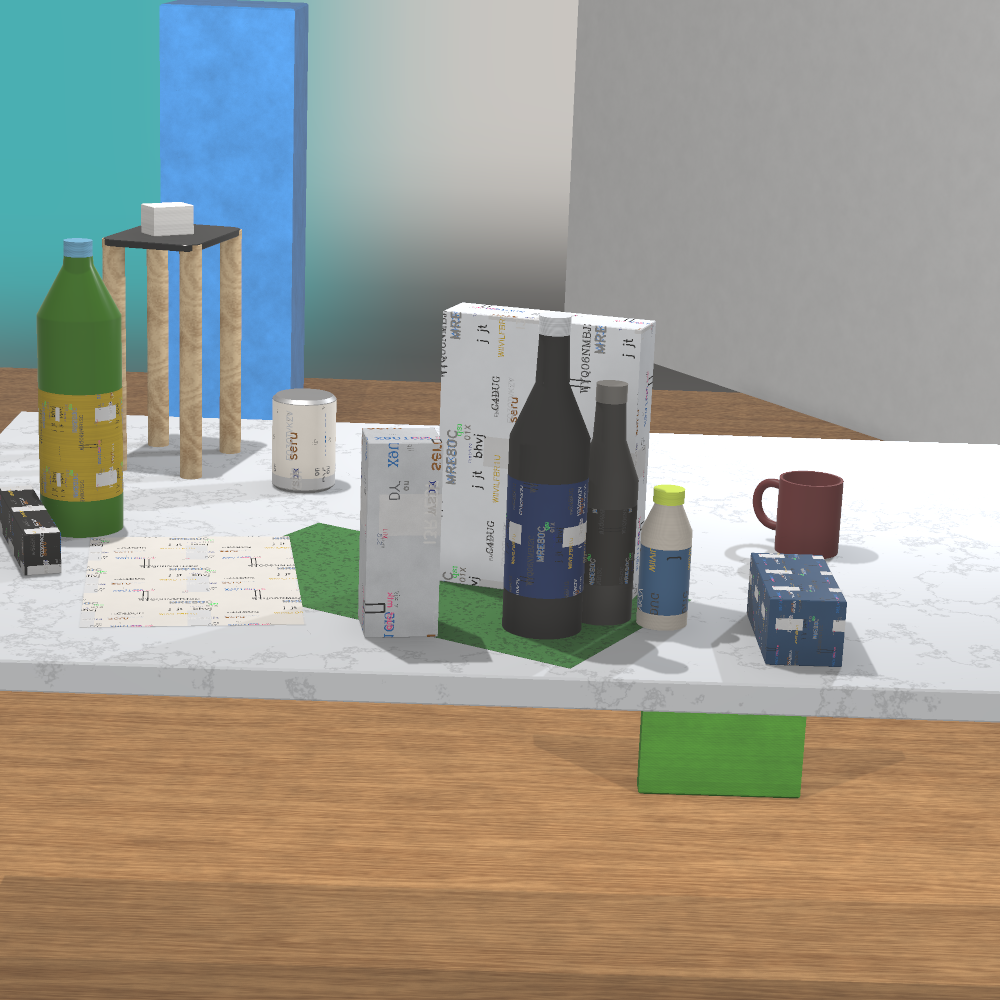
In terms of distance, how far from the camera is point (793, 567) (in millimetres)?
2020

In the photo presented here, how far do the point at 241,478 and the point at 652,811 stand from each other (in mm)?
1237

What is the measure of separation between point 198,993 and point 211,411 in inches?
71.40

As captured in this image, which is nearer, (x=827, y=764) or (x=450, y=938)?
(x=450, y=938)

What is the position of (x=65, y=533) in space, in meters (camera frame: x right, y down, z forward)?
(-0.462, 0.036, 2.248)

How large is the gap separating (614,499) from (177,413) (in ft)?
8.394

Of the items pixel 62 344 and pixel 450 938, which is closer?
pixel 62 344

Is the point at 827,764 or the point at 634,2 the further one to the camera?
the point at 634,2

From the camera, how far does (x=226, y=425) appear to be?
2.615m

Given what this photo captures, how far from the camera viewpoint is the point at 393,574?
1955 mm

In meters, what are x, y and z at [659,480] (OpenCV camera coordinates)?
(0.194, -0.024, 2.575)

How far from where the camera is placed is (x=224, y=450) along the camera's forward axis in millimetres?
2624

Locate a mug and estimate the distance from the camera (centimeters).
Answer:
(804, 512), 225.9 centimeters

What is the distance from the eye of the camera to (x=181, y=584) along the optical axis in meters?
2.104

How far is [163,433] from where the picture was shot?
2642 millimetres

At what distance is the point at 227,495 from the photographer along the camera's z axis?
2.435 m

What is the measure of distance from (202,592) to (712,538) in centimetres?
58.8

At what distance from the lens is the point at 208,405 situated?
174.07 inches
